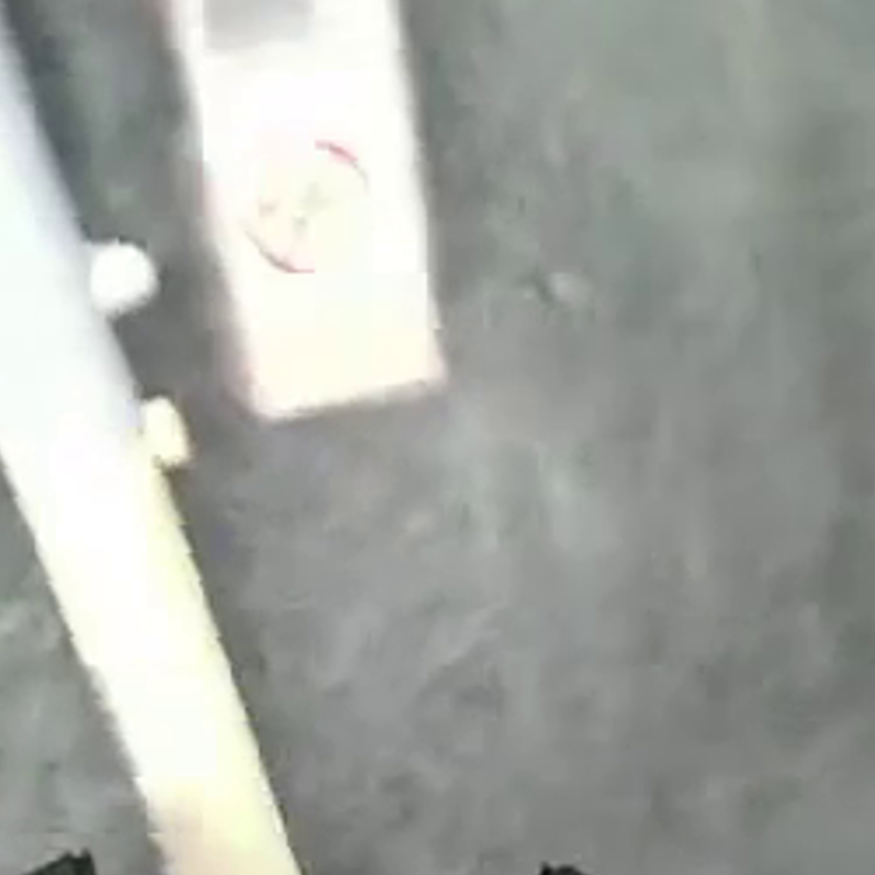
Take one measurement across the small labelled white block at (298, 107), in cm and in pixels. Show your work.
True size ≈ 1.9 cm
Edge pixels: (191, 125), (412, 89)
Size in the image = √((412 − 191)² + (125 − 89)²) = 224 px
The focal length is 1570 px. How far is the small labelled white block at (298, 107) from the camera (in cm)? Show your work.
Depth = focal length × true size ÷ size in the image = 1570 × 1.9 ÷ 224 = 13.3 cm
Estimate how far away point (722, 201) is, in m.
0.15
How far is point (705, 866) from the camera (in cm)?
17.1
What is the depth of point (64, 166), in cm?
13.5
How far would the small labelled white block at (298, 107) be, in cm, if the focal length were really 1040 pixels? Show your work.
Depth = focal length × true size ÷ size in the image = 1040 × 1.9 ÷ 224 = 8.8 cm
